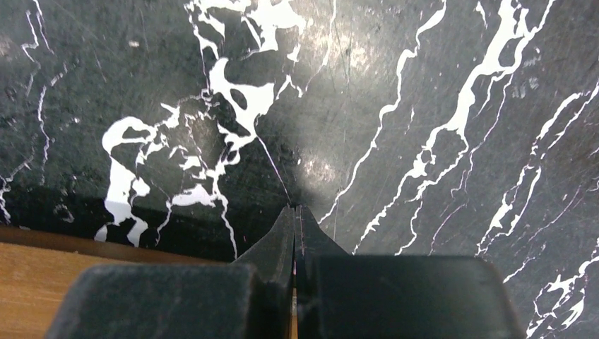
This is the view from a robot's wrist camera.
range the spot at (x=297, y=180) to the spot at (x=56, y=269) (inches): 4.3
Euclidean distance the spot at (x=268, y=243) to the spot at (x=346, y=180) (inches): 2.7
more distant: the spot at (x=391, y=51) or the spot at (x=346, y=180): spot at (x=346, y=180)
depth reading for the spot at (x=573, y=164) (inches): 6.7
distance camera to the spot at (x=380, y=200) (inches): 6.2
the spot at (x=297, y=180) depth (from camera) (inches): 5.8
